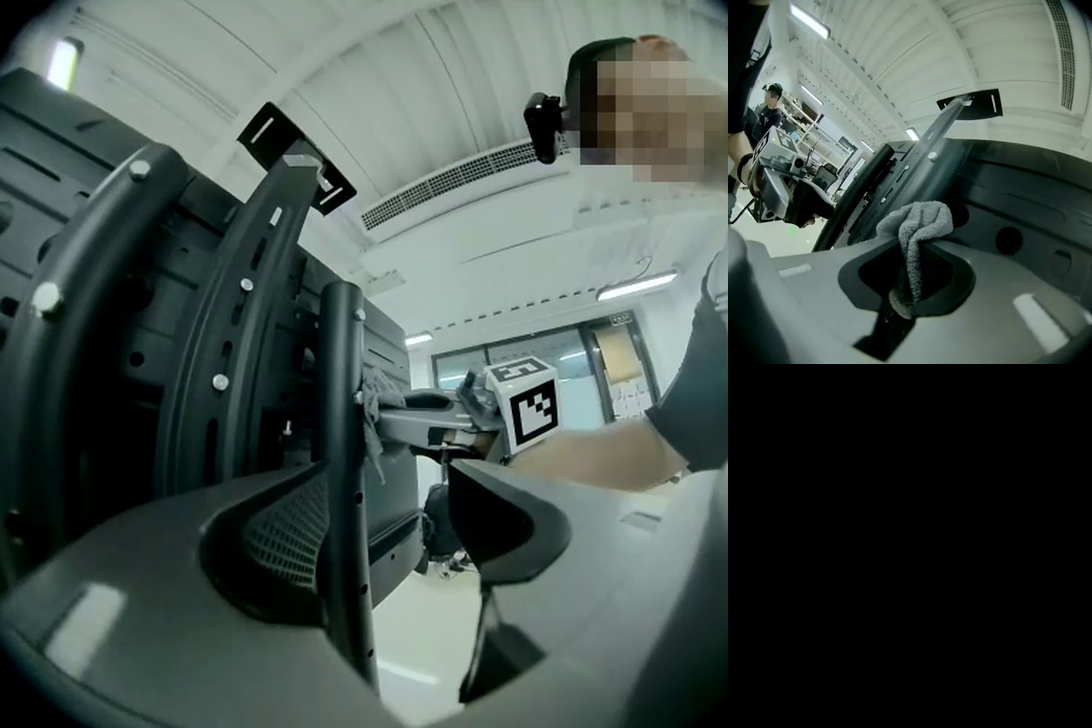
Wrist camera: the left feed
The depth of the pole @ (343, 426) is 19 centimeters.
Between the point at (498, 281) and the point at (479, 419), the one that lies farther from the camera is the point at (498, 281).
The straight-line distance between the point at (453, 366) and the pole @ (343, 426) is 379 centimeters.
